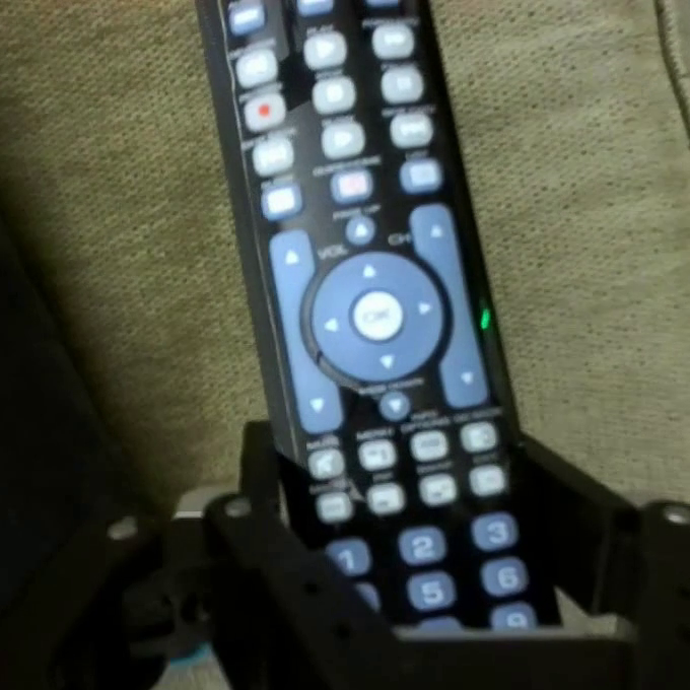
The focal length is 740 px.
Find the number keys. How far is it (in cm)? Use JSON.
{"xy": [429, 589], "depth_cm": 15.0}
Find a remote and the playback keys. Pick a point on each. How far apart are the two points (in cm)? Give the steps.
Remote: pixel (378, 314), depth: about 15.4 cm
Playback keys: pixel (335, 95), depth: about 15.7 cm
Offset in the image plane: about 4.7 cm
Depth offset = 15.7 - 15.4 = 0.3 cm
Total distance = sqrt(offset in the image plane^2 + depth offset^2) = sqrt(4.7^2 + 0.3^2) = 4.7 cm
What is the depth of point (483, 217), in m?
0.282
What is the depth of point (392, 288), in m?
0.155
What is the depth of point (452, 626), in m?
0.148
